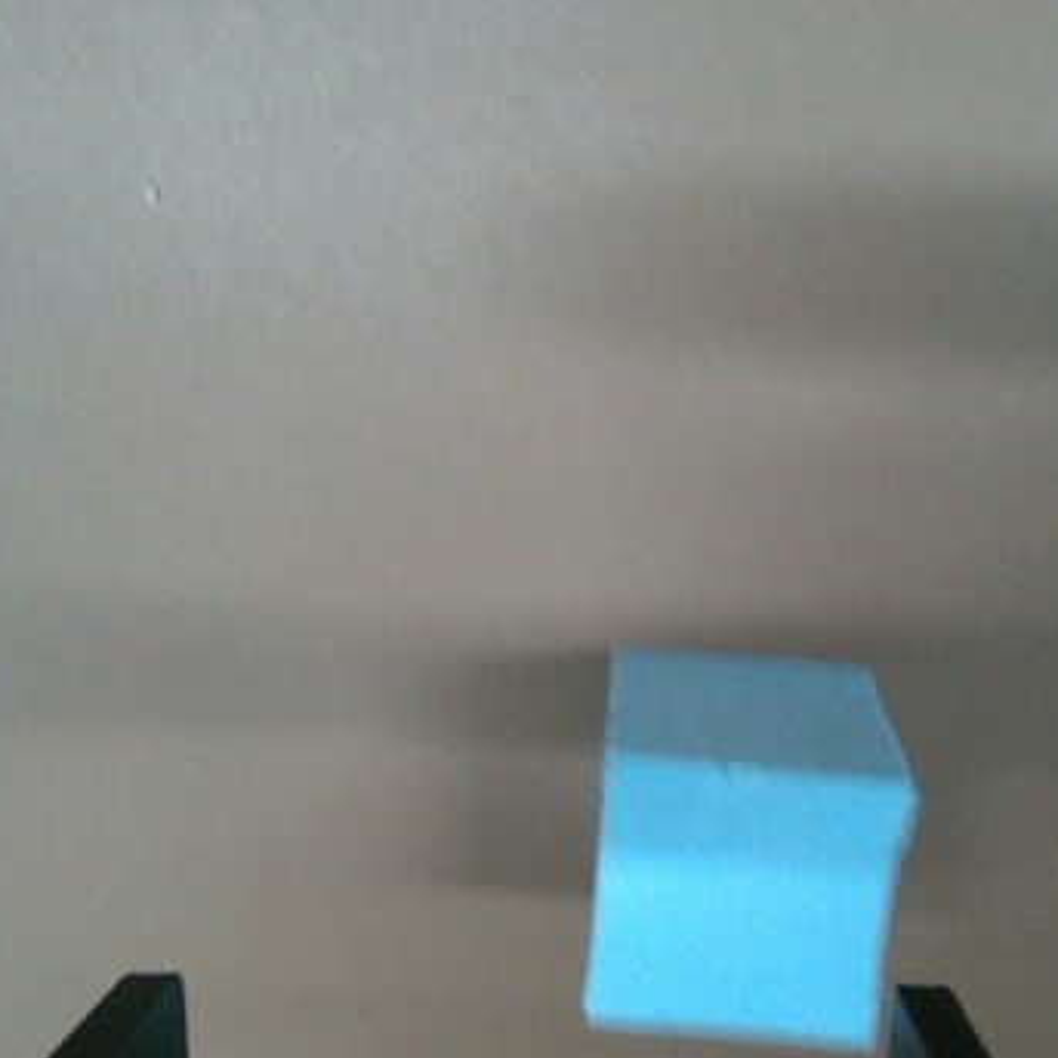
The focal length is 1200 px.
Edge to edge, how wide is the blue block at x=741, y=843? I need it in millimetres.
I'd estimate 56 mm.

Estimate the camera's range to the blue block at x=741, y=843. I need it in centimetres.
That's 22.0 cm.

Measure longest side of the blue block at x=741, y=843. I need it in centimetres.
8.1 cm end to end.

